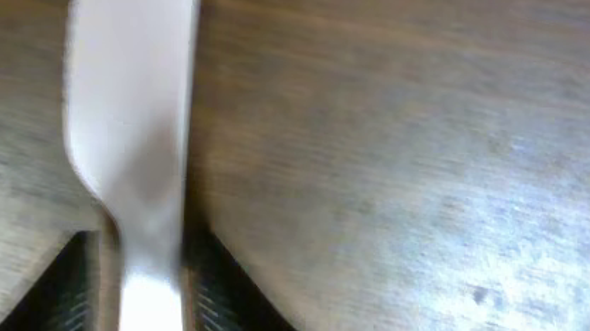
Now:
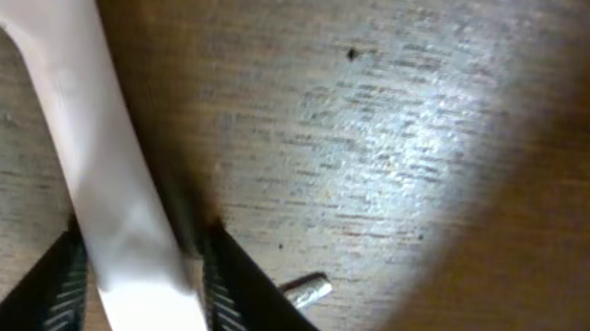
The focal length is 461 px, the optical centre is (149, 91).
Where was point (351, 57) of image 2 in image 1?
[481, 296]
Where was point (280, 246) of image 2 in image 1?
out of view
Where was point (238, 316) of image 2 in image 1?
on the gripper
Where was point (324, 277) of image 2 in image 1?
out of view
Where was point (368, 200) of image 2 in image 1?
out of view
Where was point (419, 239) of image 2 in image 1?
out of view
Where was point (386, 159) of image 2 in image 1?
out of view
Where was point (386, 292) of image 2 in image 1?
out of view
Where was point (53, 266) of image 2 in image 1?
on the gripper
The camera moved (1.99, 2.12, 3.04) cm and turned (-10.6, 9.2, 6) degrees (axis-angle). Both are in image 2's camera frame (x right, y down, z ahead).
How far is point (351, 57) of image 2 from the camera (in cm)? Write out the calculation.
Match in image 1: (481, 296)
Lens distortion: small
With the camera's turn undone = (481, 296) rotated by (10.6, -9.2, -6) degrees = (378, 160)
Shift in y = 160 - 57 = 103 px
Pixels from centre = 160 - 91 = 69 px
Depth = (focal length · move down - pixels from centre · move ahead) / shift = (461 · 2.12 - 69 · 3.04) / 103 = (977.32 - 209.76) / 103 = 767.56 / 103 = 7.5 cm
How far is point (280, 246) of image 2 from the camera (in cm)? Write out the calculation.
Match in image 1: out of view, so can't triangulate
Depth ≈ 9.8 cm
